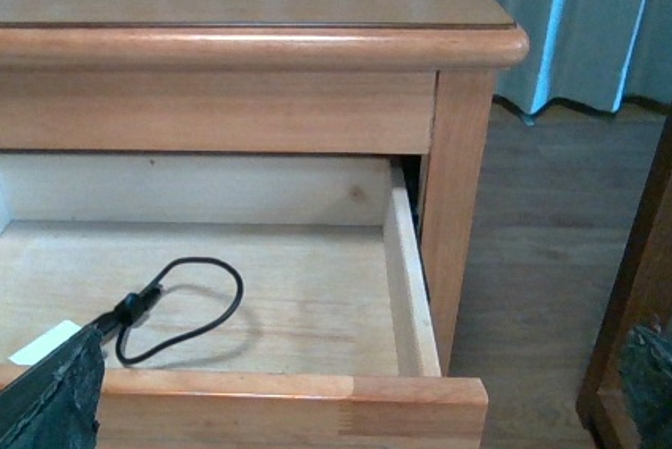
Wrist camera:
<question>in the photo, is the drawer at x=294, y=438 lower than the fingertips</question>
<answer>Yes.</answer>
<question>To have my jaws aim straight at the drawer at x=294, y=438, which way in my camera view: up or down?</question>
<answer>Shift down.</answer>
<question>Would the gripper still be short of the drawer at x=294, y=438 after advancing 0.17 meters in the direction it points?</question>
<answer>no</answer>
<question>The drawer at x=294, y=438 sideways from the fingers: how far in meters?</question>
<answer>Should be 0.010 meters left.</answer>
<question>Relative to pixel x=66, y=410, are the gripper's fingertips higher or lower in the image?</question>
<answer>The gripper's fingertips are higher in the image.</answer>
